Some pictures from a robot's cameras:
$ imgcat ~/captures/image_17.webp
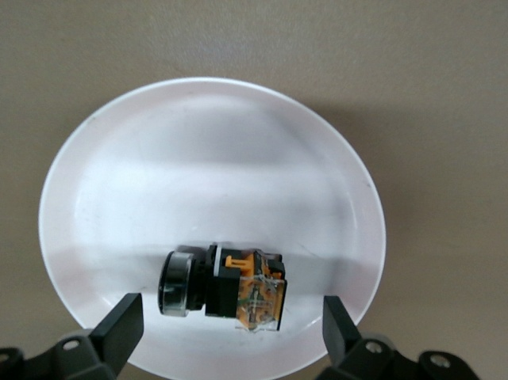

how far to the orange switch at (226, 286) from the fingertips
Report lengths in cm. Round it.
Around 1 centimetre.
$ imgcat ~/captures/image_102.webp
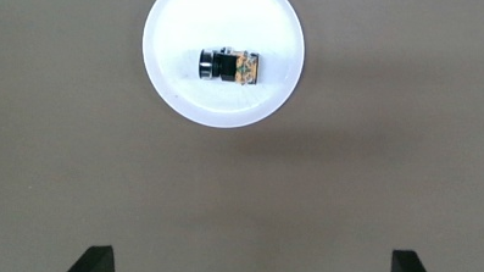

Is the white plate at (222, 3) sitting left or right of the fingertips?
Left.
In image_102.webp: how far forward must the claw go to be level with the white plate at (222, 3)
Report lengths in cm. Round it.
Around 40 centimetres.
